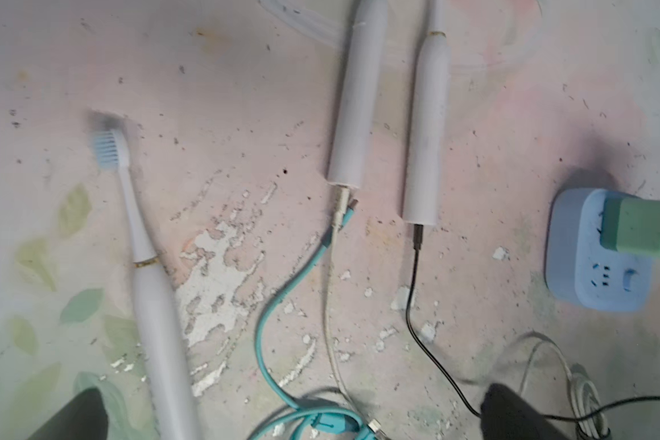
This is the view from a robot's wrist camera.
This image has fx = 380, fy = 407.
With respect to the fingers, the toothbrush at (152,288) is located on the left.
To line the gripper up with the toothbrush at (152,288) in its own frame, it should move 8.2 cm to the left and 6.8 cm down.
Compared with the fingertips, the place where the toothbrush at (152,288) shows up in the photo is higher.
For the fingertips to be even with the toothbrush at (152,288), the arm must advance 10.9 cm.
